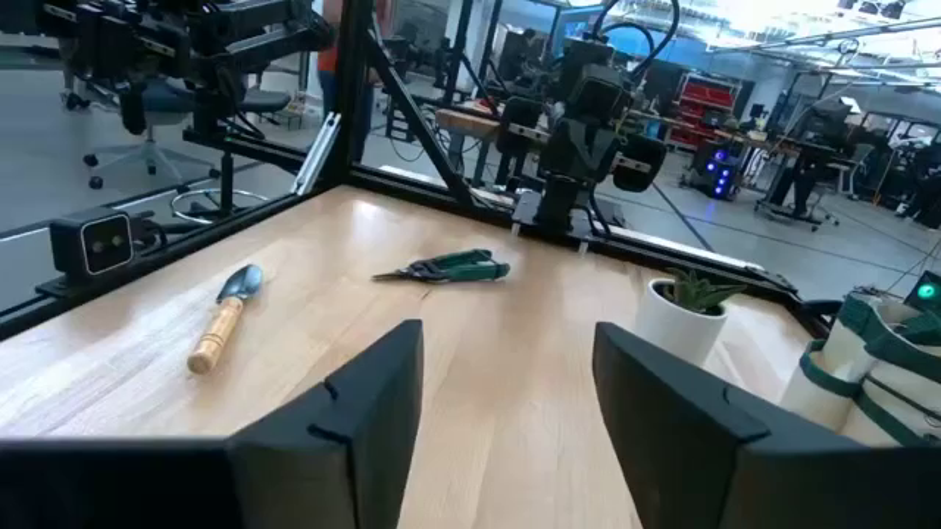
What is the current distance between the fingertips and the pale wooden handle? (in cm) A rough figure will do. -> 28
